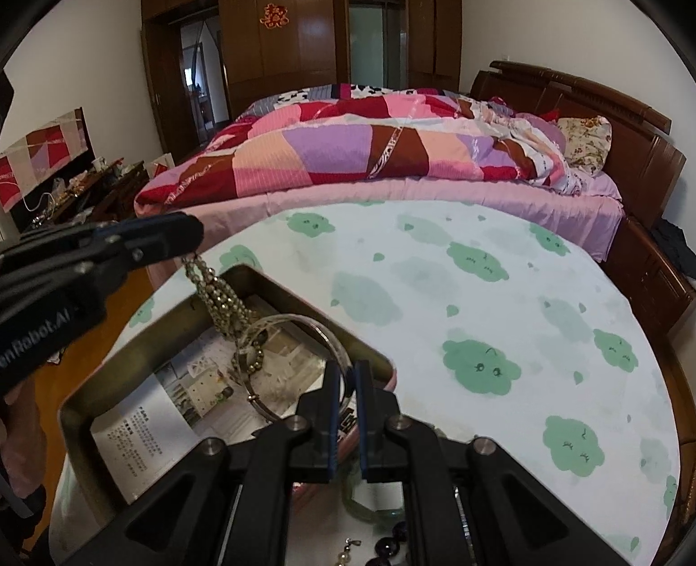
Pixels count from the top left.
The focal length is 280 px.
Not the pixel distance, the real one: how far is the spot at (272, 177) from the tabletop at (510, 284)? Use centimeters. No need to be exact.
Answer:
66 cm.
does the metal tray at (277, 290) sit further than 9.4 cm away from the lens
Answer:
Yep.
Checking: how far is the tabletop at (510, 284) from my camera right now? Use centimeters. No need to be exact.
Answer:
24 cm.
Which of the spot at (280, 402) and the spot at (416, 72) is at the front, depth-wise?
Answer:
The spot at (280, 402).
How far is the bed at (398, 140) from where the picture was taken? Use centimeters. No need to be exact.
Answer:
75 cm.
